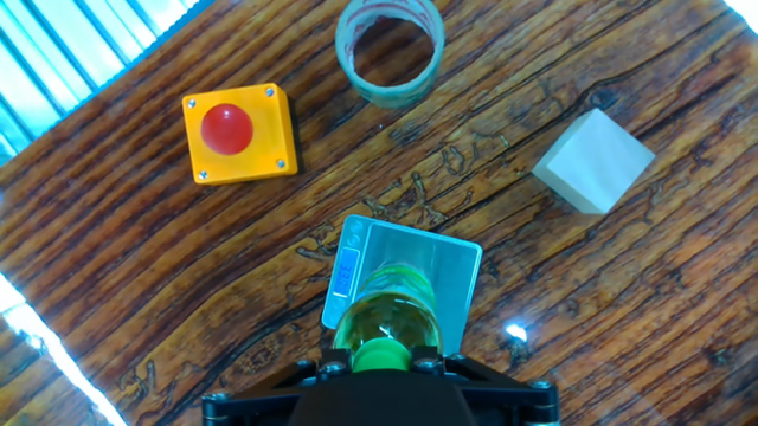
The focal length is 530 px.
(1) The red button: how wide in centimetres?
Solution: For the red button, the width is 3.8 centimeters.
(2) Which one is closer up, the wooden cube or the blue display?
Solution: Of the two, the wooden cube and the blue display, the one nearest the camera is the wooden cube.
